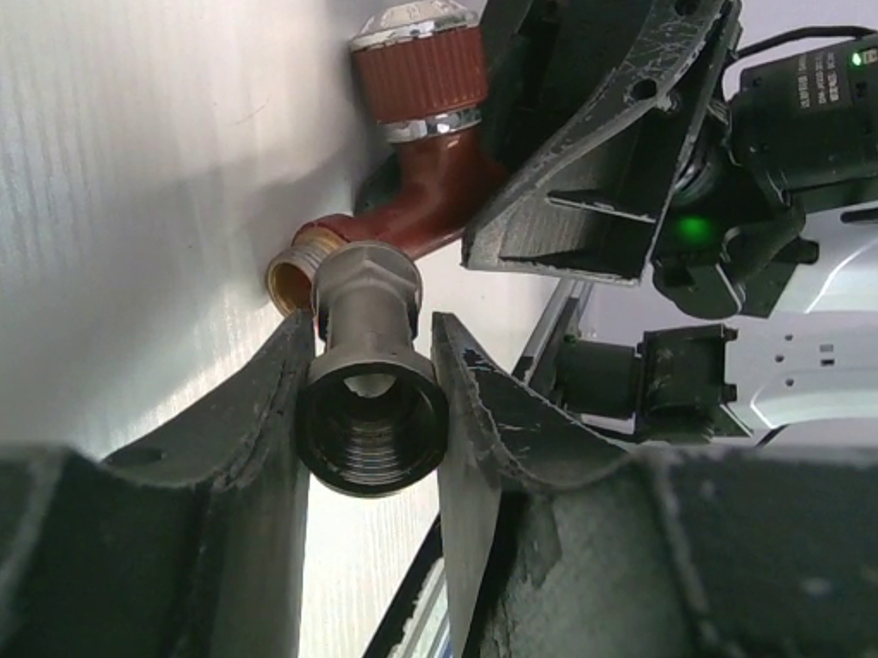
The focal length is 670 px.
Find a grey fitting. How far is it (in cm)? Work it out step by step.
Location: (372, 405)
Edges: (310, 368), (431, 368)
Size in the image = 431 - 310 = 121 px
Physical size: about 2.0 cm
Distance = focal length * physical size / size in the image = 670 * 2.0 / 121 = 11.1 cm
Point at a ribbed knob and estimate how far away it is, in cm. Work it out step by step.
Location: (419, 55)
Edges: (360, 74), (481, 44)
Size in the image = sqrt((481 - 360)^2 + (74 - 44)^2) = 125 px
Physical size: about 3.6 cm
Distance = focal length * physical size / size in the image = 670 * 3.6 / 125 = 19.3 cm
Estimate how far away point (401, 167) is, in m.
0.206
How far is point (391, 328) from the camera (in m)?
0.127
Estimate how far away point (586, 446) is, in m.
0.076
